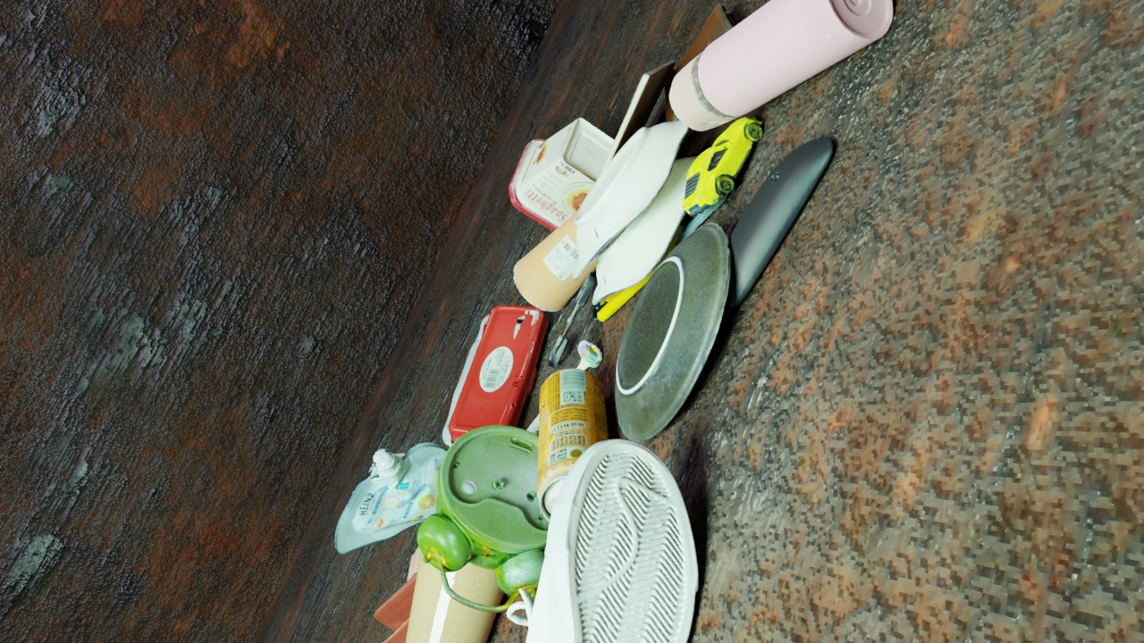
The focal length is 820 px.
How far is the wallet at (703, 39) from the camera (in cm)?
88.7
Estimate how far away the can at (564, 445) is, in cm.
66.8
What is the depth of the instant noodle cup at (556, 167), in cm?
106.4
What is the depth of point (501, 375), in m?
0.95
